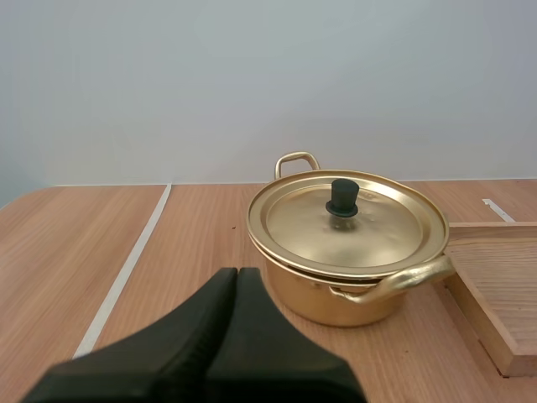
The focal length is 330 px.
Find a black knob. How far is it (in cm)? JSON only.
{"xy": [341, 196], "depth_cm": 26.8}
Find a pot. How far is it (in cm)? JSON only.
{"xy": [336, 295], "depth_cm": 23.0}
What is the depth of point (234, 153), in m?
0.470
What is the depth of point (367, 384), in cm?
22.8
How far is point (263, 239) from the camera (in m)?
0.256
